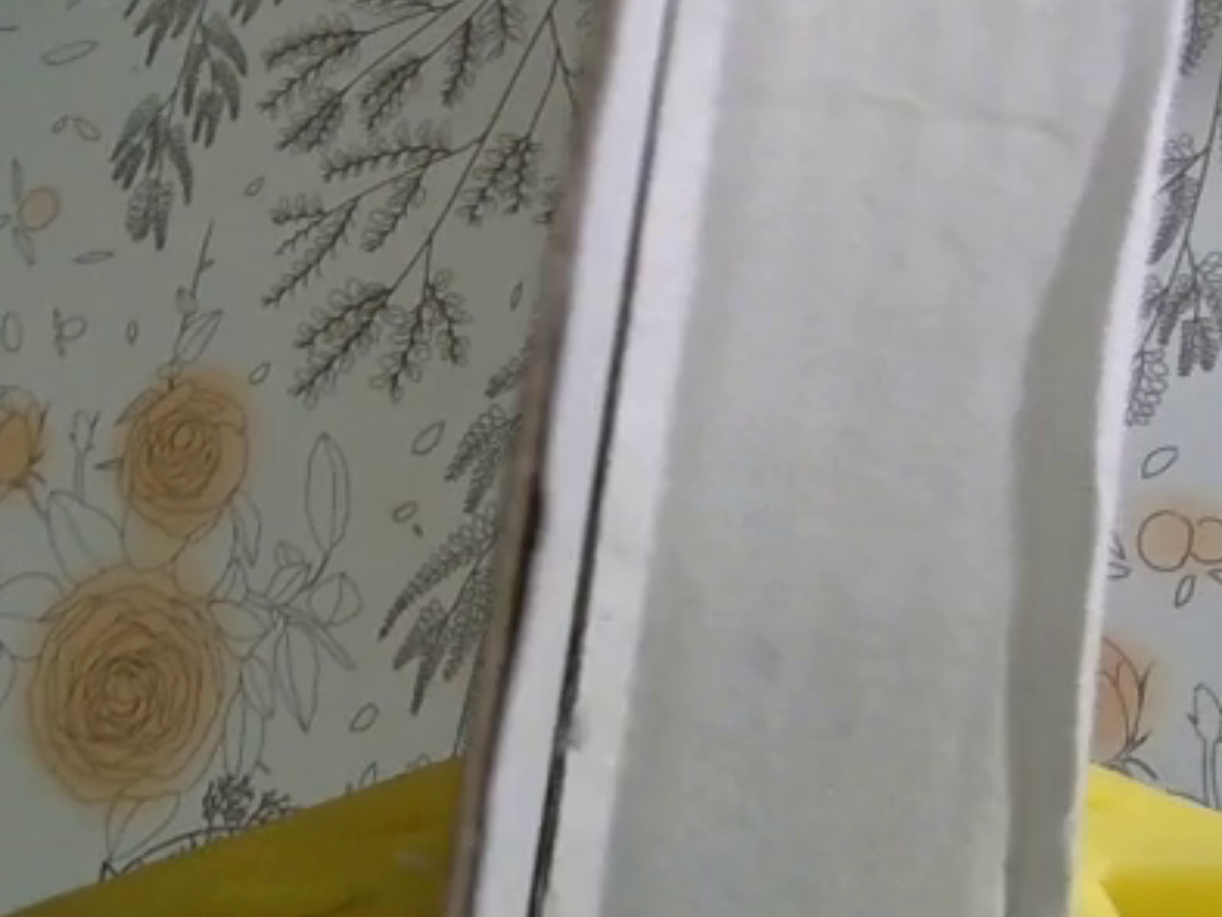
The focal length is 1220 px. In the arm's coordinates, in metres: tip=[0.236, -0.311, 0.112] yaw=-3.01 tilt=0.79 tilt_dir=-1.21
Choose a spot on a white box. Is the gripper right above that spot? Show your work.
White box: pixel (869, 331)
Where the gripper would land: (730, 805)
Gap right in the image ≈ 0.016 m
Gap up in the image ≈ 0.024 m
Image right, in the arm's axes = (cos(yaw), sin(yaw)) = (cos(-3.01), sin(-3.01)) = (-0.991, -0.131)
Image up, in the arm's axes = (-sin(yaw), cos(yaw)) = (0.131, -0.991)
Move = gap right × image right + gap up × image up = 0.016 × (-0.991, -0.131) + 0.024 × (0.131, -0.991) = (-0.013, -0.026) m
New position = tip + move = (0.236, -0.311) + (-0.013, -0.026) = (0.223, -0.337) m
Length of the move = √((-0.013)² + (-0.026)²) = 0.029 m
Lined up (within 0.02 m)? 0.029 ≥ 0.02, so no
